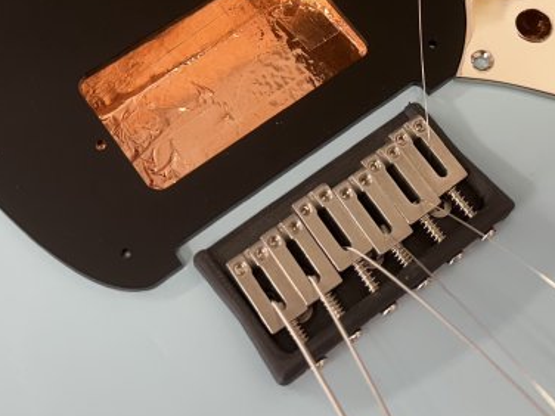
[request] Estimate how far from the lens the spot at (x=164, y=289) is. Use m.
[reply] Around 0.368m.
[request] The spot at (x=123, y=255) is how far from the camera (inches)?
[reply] The camera is 14.6in from the spot at (x=123, y=255).
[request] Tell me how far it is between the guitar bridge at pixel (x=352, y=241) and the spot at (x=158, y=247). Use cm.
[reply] About 5.2cm, straight-line.
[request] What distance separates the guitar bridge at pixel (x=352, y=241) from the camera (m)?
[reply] It's 0.369m away.
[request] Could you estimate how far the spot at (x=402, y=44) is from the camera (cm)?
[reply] I'd estimate 39.8cm.
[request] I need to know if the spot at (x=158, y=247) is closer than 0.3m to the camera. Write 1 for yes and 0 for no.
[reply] 0
